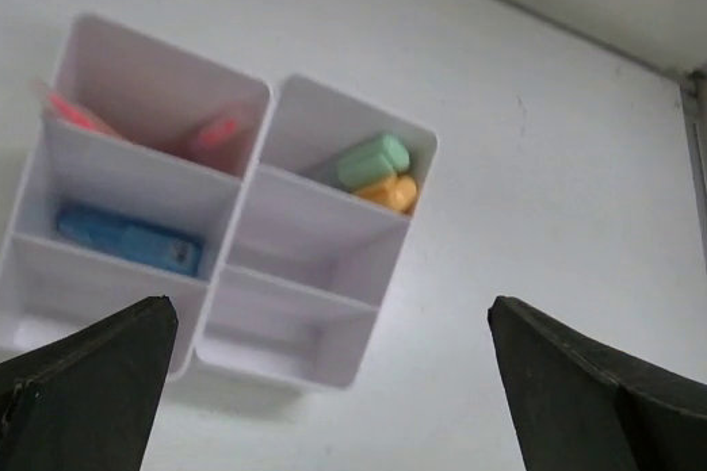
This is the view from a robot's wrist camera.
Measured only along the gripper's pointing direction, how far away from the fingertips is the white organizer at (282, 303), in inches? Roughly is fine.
4
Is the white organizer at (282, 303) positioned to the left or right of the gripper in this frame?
left
